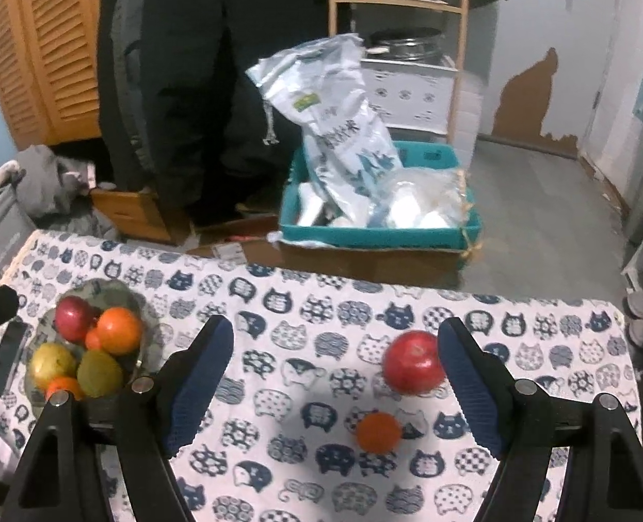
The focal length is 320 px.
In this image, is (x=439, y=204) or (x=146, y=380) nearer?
(x=146, y=380)

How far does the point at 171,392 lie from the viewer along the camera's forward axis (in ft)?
0.240

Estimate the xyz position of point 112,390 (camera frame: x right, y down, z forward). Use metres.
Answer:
(-0.247, 0.156, 0.294)

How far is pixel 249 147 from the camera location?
622 mm

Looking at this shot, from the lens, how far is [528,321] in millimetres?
347

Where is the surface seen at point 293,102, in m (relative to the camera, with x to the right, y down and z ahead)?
(-0.047, -0.253, 0.466)

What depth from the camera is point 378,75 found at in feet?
1.942

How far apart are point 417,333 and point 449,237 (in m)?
0.251

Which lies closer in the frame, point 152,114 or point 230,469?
point 230,469

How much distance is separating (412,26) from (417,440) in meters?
0.992

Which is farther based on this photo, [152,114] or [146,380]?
[152,114]

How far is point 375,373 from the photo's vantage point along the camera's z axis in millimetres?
345

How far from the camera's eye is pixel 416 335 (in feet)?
1.029

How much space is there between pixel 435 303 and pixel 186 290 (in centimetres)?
33.0

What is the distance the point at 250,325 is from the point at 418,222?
1.083 feet

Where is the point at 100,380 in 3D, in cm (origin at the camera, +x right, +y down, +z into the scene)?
(-26.0, 14.4, 28.9)

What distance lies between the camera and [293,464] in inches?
11.08

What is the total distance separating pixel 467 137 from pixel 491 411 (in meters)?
1.138

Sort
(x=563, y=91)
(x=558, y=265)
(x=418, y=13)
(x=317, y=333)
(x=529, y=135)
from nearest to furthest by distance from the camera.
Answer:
(x=317, y=333), (x=418, y=13), (x=558, y=265), (x=563, y=91), (x=529, y=135)

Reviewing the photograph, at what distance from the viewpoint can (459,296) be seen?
0.380 meters

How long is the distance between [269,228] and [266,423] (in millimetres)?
597

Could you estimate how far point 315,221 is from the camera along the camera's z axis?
585 mm

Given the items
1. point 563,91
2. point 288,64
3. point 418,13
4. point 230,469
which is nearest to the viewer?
point 230,469
